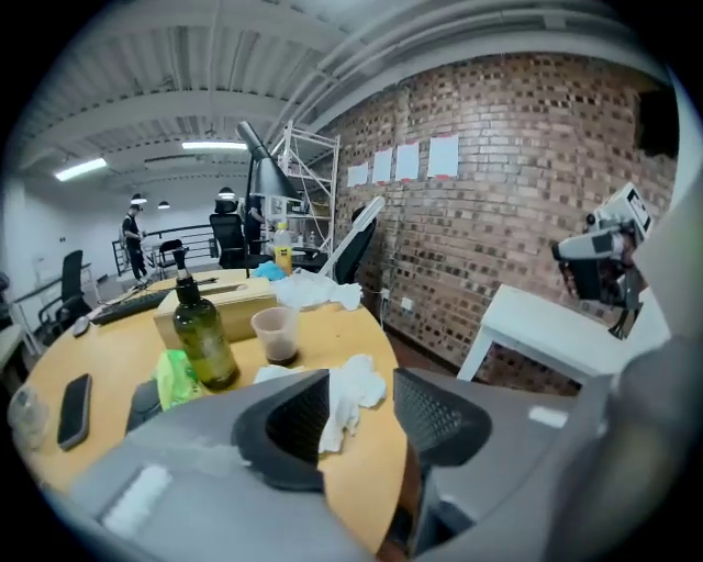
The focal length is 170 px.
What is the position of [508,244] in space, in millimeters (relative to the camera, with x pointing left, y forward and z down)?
(-839, 717, -234)

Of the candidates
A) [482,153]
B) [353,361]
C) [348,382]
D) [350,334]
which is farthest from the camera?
[482,153]

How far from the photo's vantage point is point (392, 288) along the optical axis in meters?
1.436

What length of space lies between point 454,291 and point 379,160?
1273 millimetres

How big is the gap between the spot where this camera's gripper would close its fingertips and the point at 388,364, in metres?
0.174

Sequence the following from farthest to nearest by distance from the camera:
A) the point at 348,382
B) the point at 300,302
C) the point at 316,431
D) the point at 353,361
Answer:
the point at 300,302 → the point at 353,361 → the point at 348,382 → the point at 316,431

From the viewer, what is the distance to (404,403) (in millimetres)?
95

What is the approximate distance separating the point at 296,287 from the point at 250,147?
438 mm

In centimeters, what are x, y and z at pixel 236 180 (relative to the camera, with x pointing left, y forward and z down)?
(320.4, 342.5, -283.6)

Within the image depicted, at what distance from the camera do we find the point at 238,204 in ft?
7.012

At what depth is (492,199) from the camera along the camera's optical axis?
725 millimetres

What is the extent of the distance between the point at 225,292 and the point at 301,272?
0.259 m

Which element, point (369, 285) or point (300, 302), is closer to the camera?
point (300, 302)

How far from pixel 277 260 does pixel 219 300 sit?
345 mm

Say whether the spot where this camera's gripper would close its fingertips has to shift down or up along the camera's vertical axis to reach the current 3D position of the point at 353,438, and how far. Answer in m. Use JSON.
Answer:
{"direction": "down", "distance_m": 0.114}

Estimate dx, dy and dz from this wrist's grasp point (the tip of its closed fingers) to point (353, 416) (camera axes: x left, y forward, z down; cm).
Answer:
(1.2, 5.5, 9.9)

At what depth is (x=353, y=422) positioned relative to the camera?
0.159 meters

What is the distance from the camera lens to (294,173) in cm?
152.1

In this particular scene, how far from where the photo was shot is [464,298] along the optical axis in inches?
38.12

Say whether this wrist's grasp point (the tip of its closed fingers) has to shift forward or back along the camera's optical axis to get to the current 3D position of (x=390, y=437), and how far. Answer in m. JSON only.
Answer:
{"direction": "forward", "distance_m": 0.037}

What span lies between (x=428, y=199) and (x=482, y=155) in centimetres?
45.3

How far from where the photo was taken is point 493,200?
2.372 feet

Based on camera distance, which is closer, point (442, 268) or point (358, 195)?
point (442, 268)

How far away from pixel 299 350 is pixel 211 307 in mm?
157

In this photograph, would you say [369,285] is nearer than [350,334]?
No

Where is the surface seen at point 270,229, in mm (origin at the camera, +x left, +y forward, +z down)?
(1321, 2318, -870)

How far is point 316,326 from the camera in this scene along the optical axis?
345 millimetres
